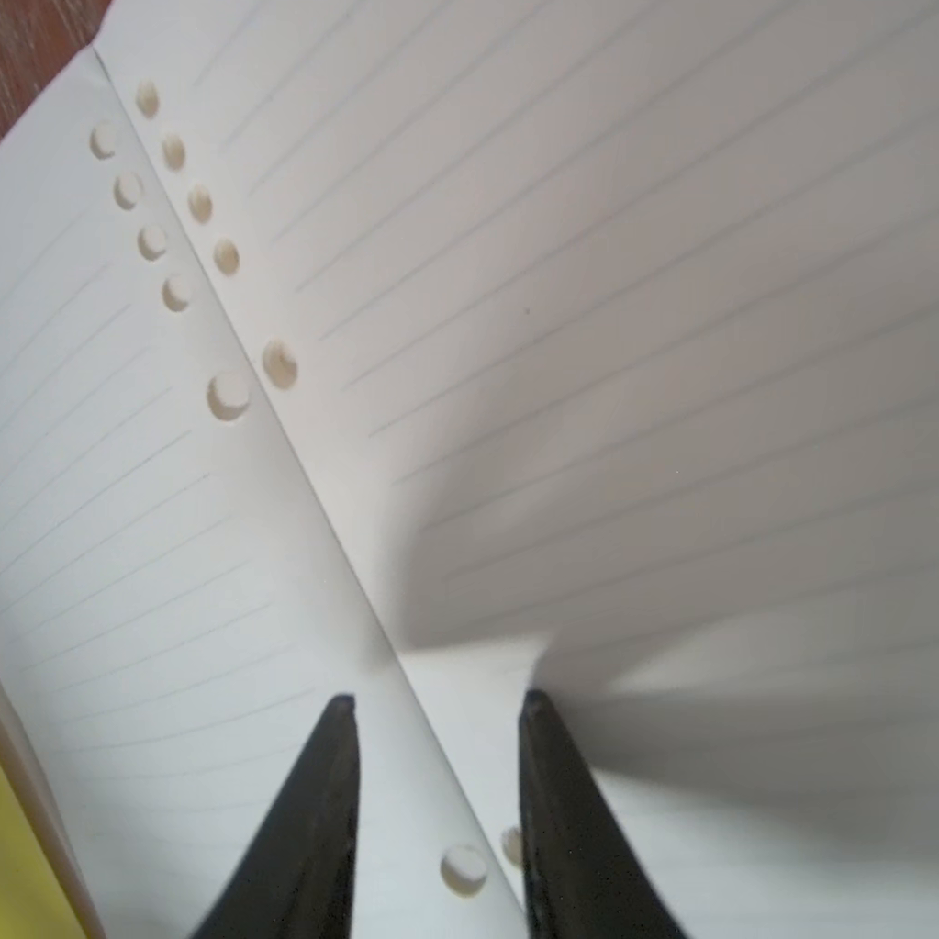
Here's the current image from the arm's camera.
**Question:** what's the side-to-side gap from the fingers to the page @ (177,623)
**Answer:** About 6.1 centimeters to the left, I think.

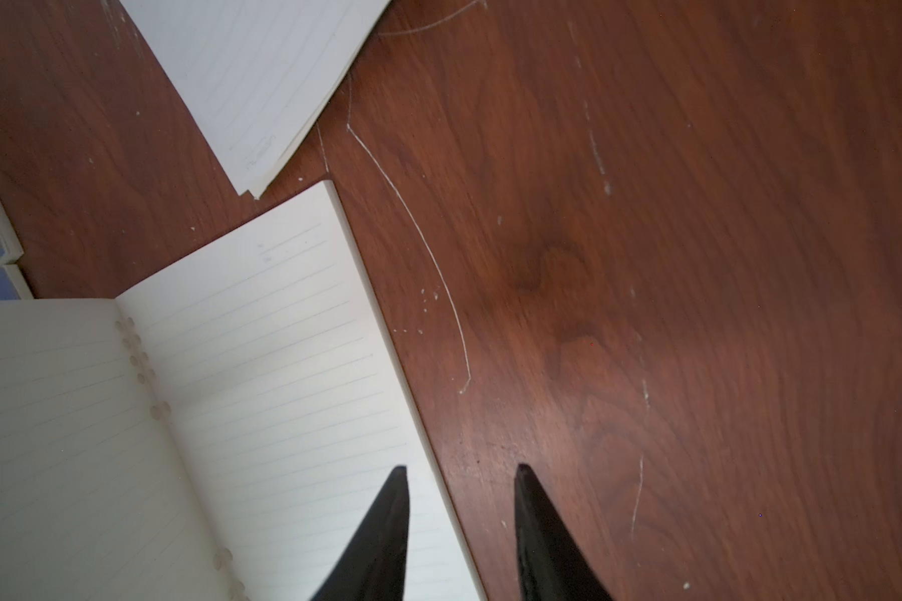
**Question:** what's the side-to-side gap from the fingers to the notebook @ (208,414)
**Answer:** About 14.1 centimeters to the left, I think.

